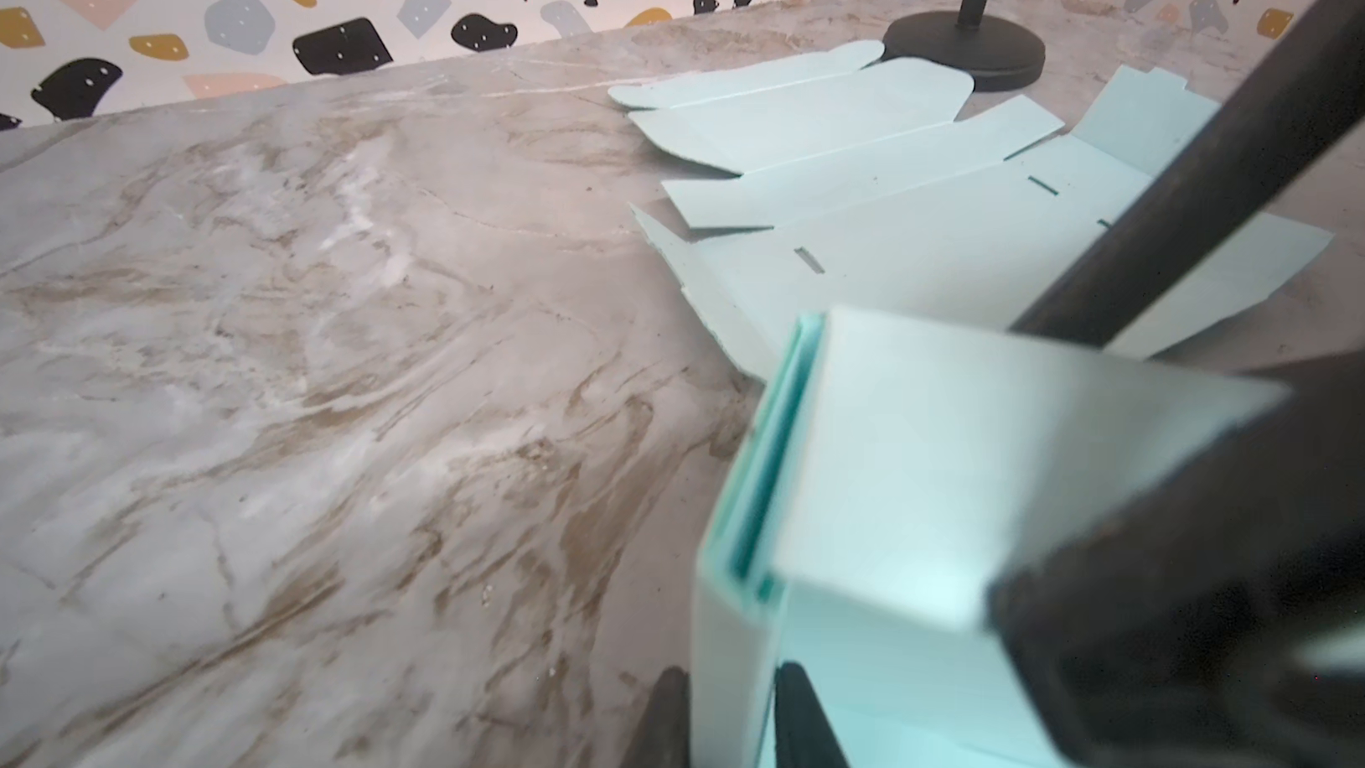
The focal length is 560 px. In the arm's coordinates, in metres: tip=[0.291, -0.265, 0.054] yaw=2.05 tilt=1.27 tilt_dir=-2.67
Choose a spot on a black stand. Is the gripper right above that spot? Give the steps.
Black stand: pixel (984, 46)
Spot straight below the gripper: (725, 709)
Gap right in the image ≈ 0.181 m
Gap up in the image ≈ 0.396 m
Image right, in the arm's axes = (cos(yaw), sin(yaw)) = (cos(2.05), sin(2.05)) = (-0.461, 0.887)
Image up, in the arm's axes = (-sin(yaw), cos(yaw)) = (-0.887, -0.461)
Move = gap right · image right + gap up · image up = 0.181 · (-0.461, 0.887) + 0.396 · (-0.887, -0.461) = (-0.435, -0.022) m
New position = tip + move = (0.291, -0.265) + (-0.435, -0.022) = (-0.144, -0.287) m
Length of the move = √((-0.435)² + (-0.022)²) = 0.436 m
Lined up (within 0.02 m)? 0.436 ≥ 0.02, so no
